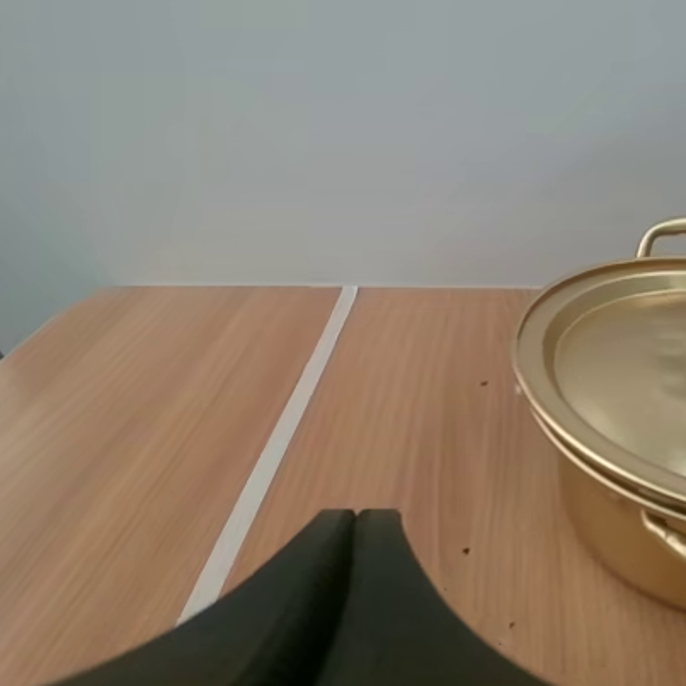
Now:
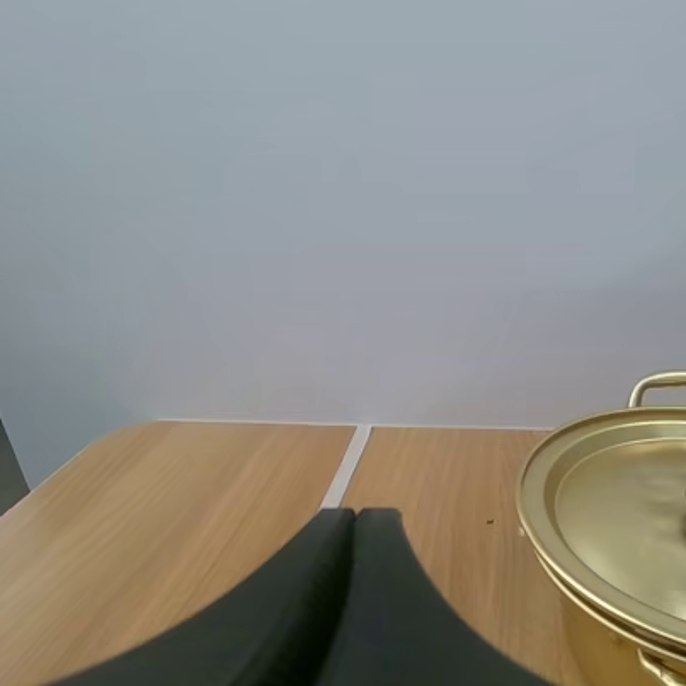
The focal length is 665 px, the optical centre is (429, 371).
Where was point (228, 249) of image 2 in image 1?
[190, 88]
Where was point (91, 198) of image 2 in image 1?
[26, 27]
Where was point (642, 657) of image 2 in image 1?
[645, 518]
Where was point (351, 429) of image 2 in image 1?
[336, 290]
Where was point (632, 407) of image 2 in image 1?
[640, 257]
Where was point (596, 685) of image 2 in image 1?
[593, 545]
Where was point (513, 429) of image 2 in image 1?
[509, 288]
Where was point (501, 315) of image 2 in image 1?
[497, 161]
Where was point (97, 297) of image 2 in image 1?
[50, 147]
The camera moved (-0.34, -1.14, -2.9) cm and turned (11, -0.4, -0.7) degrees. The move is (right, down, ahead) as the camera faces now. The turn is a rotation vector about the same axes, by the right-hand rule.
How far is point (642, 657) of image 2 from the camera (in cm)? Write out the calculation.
Same point in image 1: (645, 518)
Lens distortion: small
Corrected for the turn = (645, 518) rotated by (-11, 0.4, 0.7) degrees = (662, 663)
Parallax in x = 662 - 642 = 20 px
Pixels from centre = 662 - 429 = 233 px
Depth = (focal length * move right - pixels from centre * move ahead) / parallax = (665 * (-0.34) - 233 * (-2.9)) / 20 = (-226.1 - (-675.7)) / 20 = 449.6 / 20 = 22.5 cm
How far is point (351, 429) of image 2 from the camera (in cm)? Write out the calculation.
Same point in image 1: (336, 290)
Lens distortion: small
Corrected for the turn = (336, 290) rotated by (-11, 0.4, 0.7) degrees = (341, 417)
Parallax in y = 417 - 429 = -12 px
Pixels from centre = 417 - 371 = 46 px
Depth = (focal length * move down - pixels from centre * move ahead) / parallax = (665 * (-1.14) - 46 * (-2.9)) / (-12) = (-758.1 - (-133.4)) / (-12) = -624.7 / (-12) = 52.1 cm
